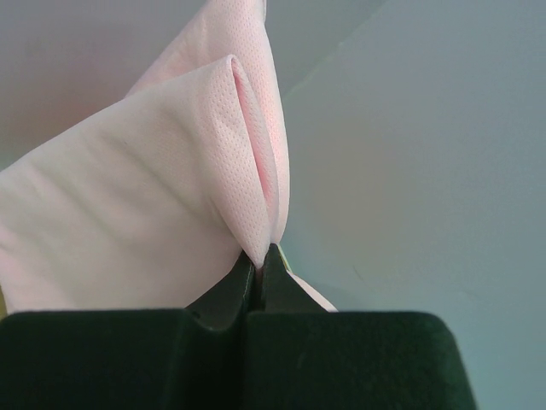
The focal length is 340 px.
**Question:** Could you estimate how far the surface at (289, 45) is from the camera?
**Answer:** 34.3 cm

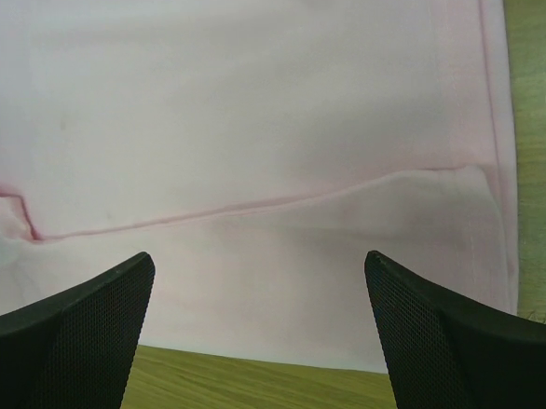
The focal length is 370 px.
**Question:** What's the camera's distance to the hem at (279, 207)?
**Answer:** 21.1 cm

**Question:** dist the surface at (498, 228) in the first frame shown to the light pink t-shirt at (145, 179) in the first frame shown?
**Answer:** 32.4 cm

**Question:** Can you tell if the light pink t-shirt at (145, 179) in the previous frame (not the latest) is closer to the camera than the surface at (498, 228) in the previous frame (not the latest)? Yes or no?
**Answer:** yes

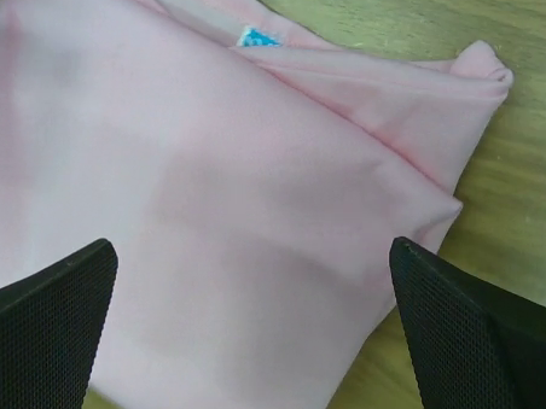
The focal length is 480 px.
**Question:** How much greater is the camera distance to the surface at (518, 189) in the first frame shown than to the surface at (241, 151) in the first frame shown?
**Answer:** 18.2 cm

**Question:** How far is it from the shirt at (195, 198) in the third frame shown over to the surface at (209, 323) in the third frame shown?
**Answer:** 5.5 cm

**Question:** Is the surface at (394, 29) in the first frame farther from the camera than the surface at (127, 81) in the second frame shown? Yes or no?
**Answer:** yes

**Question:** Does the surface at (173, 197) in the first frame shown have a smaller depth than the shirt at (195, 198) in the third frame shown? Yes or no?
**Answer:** yes

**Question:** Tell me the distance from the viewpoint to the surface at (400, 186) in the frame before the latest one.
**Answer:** 17.6 cm

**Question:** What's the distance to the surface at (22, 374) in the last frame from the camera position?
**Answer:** 9.4 cm

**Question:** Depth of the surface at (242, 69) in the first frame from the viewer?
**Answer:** 12.7 cm

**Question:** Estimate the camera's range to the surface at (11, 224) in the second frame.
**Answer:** 35.3 cm

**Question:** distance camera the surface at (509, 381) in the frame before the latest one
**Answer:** 5.8 cm

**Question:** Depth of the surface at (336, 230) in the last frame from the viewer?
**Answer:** 18.4 cm

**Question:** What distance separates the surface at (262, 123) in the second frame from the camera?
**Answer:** 20.5 cm

